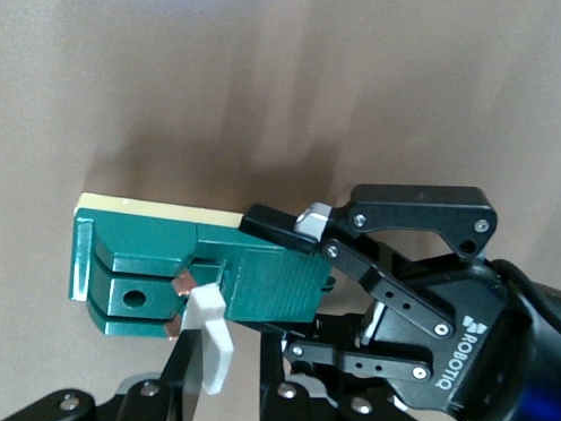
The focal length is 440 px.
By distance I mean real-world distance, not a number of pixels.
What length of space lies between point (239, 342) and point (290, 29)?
0.17m

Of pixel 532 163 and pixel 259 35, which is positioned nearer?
pixel 259 35

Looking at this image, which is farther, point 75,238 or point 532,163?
point 532,163

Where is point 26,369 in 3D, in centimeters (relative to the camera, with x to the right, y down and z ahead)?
(-13.5, 8.5, 22.7)

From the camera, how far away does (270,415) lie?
0.11m

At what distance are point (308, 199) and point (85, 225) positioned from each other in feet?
0.34

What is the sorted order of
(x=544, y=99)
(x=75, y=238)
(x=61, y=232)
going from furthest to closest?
(x=544, y=99) > (x=61, y=232) > (x=75, y=238)

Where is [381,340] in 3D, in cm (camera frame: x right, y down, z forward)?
(4.6, 5.9, 20.3)

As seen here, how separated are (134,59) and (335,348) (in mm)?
156

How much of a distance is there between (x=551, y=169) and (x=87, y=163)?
24.3cm

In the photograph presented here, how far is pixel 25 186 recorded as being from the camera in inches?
7.41

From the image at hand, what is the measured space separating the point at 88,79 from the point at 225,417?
21.2 cm

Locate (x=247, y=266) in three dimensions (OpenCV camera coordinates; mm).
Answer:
(-15, 25, 195)

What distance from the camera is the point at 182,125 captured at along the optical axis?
0.19m

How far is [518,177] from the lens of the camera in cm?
24.5

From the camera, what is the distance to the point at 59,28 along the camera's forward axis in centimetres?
16.6

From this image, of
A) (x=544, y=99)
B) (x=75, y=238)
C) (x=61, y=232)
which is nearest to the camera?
(x=75, y=238)

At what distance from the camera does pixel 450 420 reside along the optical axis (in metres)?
0.32

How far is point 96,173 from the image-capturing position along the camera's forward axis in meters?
0.19

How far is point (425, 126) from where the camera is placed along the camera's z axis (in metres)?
0.22

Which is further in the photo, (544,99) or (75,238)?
(544,99)

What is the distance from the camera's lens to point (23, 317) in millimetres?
215

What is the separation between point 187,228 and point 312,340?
8.1 centimetres
